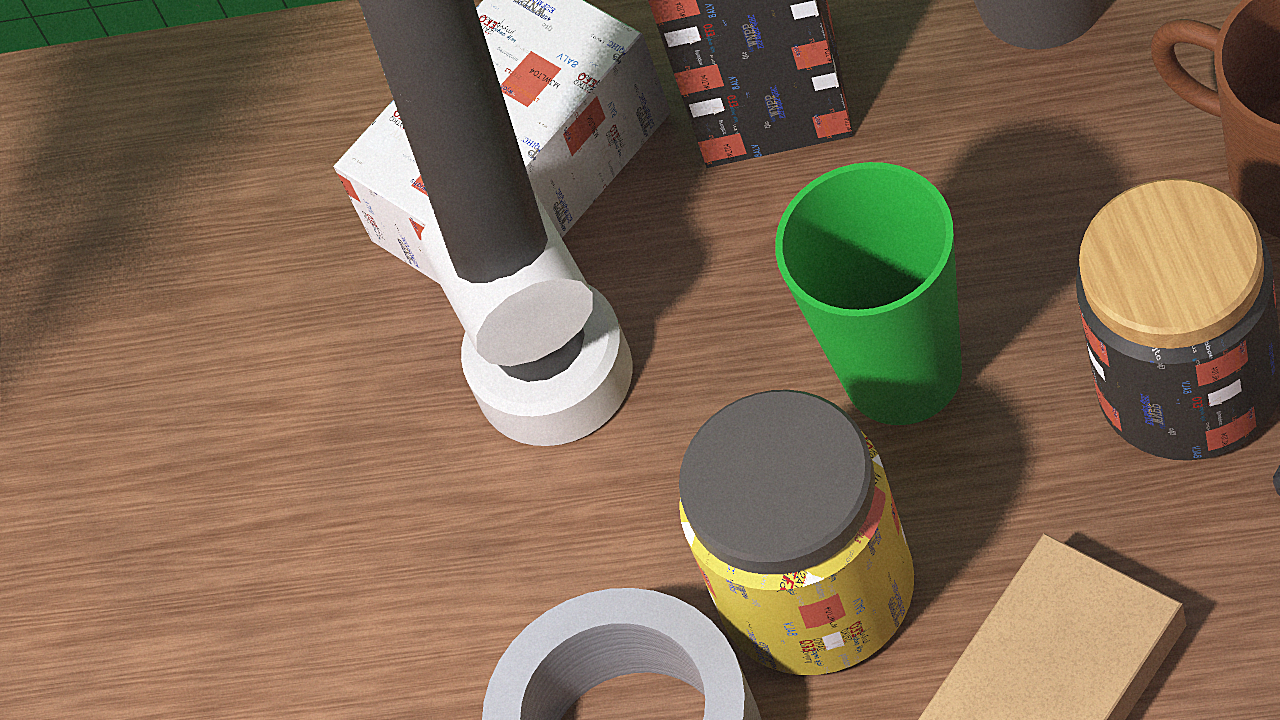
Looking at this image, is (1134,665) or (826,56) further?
(826,56)

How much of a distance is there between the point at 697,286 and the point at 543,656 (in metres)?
0.211

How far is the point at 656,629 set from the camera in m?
1.478

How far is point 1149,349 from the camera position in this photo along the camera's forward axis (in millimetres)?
1445

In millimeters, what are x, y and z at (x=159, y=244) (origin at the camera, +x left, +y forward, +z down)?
(222, 1683, -53)

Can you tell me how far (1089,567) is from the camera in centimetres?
148.0

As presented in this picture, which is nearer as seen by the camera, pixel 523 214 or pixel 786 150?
pixel 523 214

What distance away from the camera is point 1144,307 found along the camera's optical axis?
143.6cm

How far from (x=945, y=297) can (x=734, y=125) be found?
176 millimetres

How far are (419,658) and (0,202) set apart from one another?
0.332 meters

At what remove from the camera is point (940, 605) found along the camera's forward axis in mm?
1510

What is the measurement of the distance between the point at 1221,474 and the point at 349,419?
38.4 cm

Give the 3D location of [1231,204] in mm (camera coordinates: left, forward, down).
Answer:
(-235, 1451, -62)

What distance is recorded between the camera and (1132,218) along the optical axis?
4.781 ft

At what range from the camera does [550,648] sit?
1483 mm

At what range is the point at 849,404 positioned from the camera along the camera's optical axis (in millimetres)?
1566

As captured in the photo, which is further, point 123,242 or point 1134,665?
point 123,242
